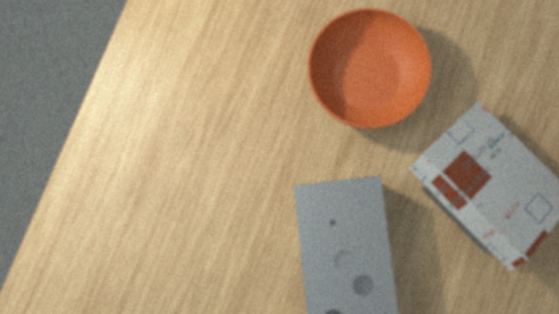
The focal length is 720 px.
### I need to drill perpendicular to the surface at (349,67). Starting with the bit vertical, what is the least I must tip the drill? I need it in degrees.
0

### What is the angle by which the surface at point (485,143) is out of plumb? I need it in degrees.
63

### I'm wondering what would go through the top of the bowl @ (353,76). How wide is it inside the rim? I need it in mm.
122

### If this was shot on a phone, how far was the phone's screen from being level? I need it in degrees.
10

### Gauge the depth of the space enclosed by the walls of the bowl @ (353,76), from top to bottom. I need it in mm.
37

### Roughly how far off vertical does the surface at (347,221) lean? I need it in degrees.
90

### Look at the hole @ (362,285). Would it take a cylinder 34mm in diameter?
No.

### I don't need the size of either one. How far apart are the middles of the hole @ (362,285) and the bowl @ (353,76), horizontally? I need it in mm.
217

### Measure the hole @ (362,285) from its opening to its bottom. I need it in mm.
15

